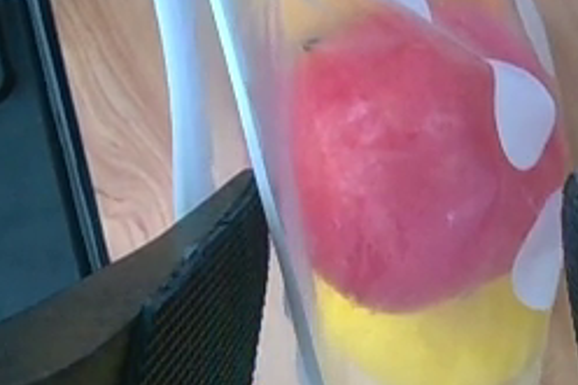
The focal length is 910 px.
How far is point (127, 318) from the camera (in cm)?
8.7
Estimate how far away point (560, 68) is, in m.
0.39
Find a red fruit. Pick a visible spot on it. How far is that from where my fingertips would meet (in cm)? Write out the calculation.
Where the fingertips would meet: pixel (416, 201), depth ≈ 14.9 cm
Red fruit: pixel (416, 204), depth ≈ 21.1 cm
Forward = object depth - fingertip depth = 21.1 - 14.9 = 6.2 cm
Right of the fingertips ≈ -0.1 cm
Down from the fingertips ≈ 0.9 cm
Straight-line distance = sqrt(forward^2 + right^2 + down^2) = sqrt(6.2^2 + (-0.1)^2 + 0.9^2) = 6.3 cm
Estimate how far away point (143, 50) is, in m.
0.42
